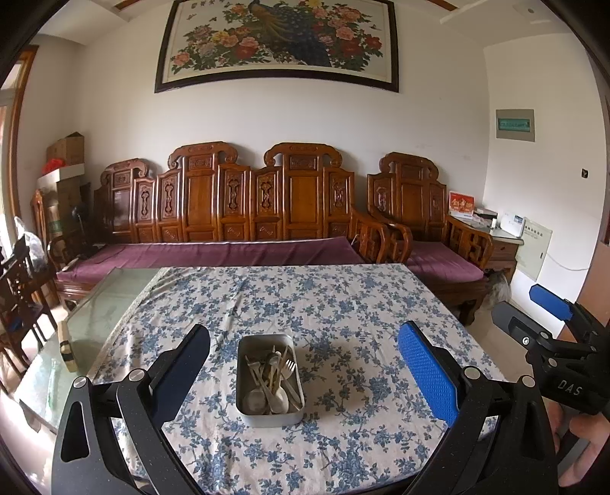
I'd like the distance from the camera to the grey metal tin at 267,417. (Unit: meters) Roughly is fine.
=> 0.33 m
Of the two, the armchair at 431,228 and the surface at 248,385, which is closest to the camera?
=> the surface at 248,385
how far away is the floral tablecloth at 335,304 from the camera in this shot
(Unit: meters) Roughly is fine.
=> 0.72 m
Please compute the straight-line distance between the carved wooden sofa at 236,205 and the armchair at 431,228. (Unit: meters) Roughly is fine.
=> 1.45 m
